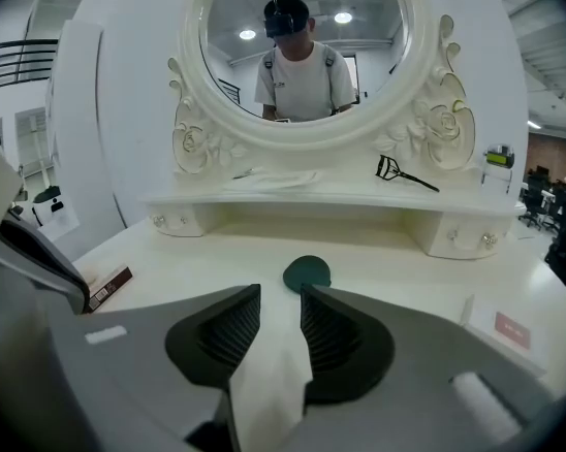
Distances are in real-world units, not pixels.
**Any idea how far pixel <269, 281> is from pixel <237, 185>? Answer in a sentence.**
The distance is about 0.158 m.

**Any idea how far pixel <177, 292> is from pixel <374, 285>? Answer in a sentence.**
The distance is about 0.239 m.

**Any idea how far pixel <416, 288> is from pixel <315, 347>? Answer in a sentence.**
The distance is about 0.140 m.

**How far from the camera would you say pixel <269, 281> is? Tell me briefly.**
Approximately 0.188 m.

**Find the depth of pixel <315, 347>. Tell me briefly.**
Approximately 0.097 m.

